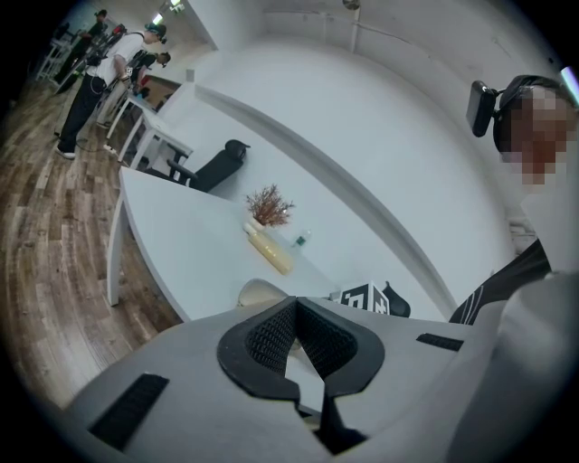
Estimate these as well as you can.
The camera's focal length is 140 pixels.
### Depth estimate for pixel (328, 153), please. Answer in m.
Roughly 0.943 meters.

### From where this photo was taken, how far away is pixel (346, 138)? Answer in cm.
The camera is 92.1 centimeters from pixel (346, 138).

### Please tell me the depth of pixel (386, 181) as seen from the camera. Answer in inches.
Pixel (386, 181) sits about 34.8 inches away.

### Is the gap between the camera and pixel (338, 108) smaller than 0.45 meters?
No.

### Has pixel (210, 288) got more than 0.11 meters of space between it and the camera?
Yes.

